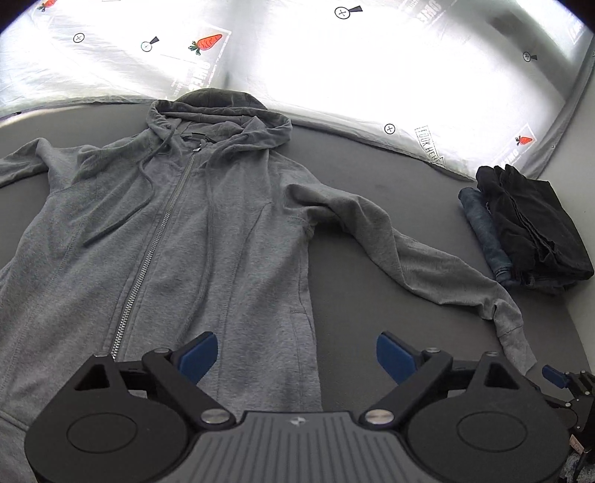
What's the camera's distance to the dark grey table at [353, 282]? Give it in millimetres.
319mm
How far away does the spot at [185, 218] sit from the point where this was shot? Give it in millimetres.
301mm
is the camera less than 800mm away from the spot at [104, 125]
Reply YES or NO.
YES
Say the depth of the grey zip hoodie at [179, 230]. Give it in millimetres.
287mm
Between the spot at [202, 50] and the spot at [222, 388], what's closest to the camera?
The spot at [222, 388]
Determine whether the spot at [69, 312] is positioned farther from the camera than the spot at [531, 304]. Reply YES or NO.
NO
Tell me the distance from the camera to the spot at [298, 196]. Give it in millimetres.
337mm
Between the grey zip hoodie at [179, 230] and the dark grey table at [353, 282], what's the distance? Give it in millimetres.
208mm
